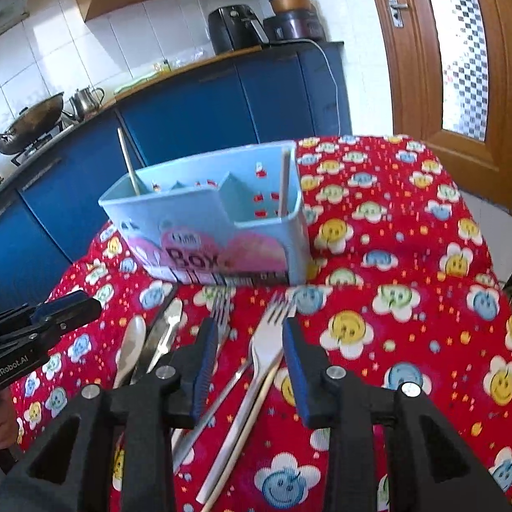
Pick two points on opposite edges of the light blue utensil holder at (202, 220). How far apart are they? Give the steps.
Real size: about 12.6 cm
Edge pixels: (194, 156), (212, 284)
Apparent size = sqrt((212 - 194)^2 + (284 - 156)^2) = 129 px
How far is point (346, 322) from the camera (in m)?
0.18
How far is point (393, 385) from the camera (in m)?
0.14
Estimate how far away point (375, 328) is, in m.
0.17
